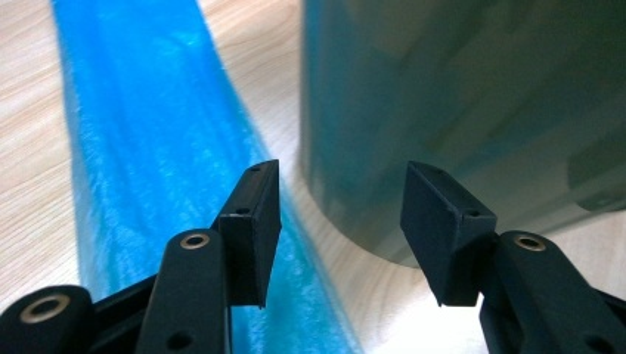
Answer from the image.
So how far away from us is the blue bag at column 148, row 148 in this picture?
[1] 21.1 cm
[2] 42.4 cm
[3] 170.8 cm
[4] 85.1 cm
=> [1]
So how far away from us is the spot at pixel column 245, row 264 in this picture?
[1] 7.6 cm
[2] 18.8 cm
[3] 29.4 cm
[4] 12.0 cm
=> [1]
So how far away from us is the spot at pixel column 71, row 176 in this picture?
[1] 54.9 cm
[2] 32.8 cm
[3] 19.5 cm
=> [3]
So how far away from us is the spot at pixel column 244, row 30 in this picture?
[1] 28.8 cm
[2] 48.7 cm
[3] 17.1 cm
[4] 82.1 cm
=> [1]
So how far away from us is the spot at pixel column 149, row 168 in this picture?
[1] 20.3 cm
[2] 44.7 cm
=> [1]
